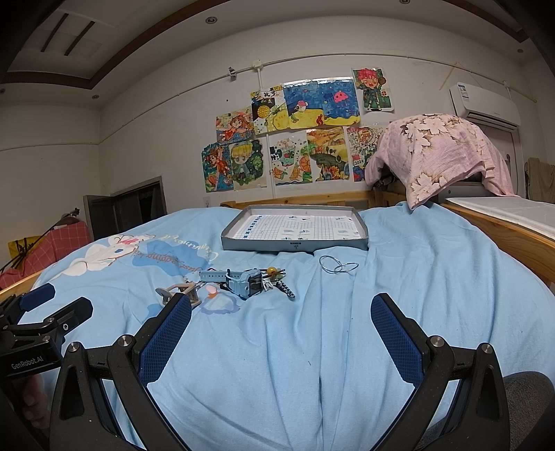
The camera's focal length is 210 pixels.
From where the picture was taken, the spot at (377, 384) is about 15 centimetres away.
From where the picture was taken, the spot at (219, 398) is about 13 centimetres away.
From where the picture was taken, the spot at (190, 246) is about 51 centimetres away.
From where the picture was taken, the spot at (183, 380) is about 14 centimetres away.
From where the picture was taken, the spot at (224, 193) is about 156 centimetres away.
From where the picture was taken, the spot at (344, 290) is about 30 centimetres away.
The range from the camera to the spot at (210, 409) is 13 centimetres.
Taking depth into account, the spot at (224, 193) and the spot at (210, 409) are 155 centimetres apart.
